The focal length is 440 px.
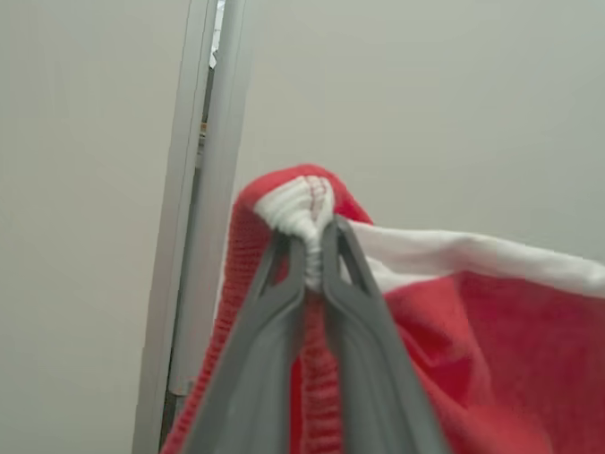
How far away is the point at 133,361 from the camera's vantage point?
1.524ft

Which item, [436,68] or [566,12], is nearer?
[436,68]

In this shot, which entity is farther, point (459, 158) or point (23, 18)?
point (459, 158)

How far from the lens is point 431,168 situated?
0.66 m

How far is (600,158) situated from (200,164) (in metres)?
0.89

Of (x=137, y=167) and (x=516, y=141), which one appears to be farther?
(x=516, y=141)

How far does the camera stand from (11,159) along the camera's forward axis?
385 mm

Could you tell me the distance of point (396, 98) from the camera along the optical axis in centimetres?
60.5

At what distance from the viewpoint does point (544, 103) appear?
2.587 ft

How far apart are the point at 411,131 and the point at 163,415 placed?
0.48 meters

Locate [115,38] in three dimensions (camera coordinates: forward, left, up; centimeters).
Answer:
(41.5, 17.9, 18.1)

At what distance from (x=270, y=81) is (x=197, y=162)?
128mm

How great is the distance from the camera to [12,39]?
37.1 cm

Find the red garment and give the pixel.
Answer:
(539, 355)

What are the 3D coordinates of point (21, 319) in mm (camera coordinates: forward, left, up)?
(405, 252, -83)

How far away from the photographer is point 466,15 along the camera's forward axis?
0.65 m

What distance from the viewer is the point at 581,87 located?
2.775 feet

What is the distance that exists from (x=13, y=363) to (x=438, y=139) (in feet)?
1.93
